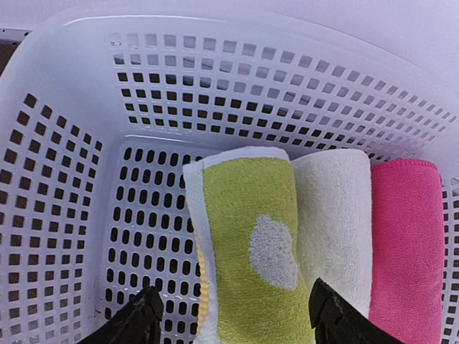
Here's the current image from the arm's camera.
The white basket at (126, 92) sits 0.136 m from the gripper's fingertips.
To be in line with the pink roll, the fingertips should slide 0.118 m right.
The approach-axis offset between the TCP and the pink roll is 0.041 m.
The fingertips would draw even with the yellow-green patterned towel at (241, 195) after a forward move of 0.046 m.
